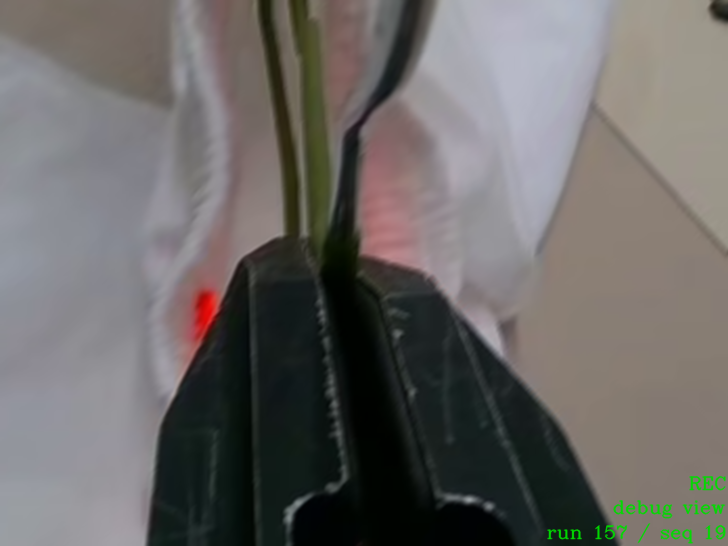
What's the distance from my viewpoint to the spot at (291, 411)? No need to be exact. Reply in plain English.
6 cm or so.
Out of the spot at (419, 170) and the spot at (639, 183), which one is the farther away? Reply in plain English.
That's the spot at (639, 183).
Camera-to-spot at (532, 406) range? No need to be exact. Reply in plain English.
Looks like 7 cm.
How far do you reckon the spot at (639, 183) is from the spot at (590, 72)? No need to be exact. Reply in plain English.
That's roughly 5 cm.
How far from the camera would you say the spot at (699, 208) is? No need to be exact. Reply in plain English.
I'd estimate 35 cm.
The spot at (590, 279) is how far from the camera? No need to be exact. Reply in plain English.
31 cm.
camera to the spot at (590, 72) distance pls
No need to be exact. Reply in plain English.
Roughly 35 cm from the viewpoint.
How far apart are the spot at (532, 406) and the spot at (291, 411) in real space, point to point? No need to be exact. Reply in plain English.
Close to 2 cm.
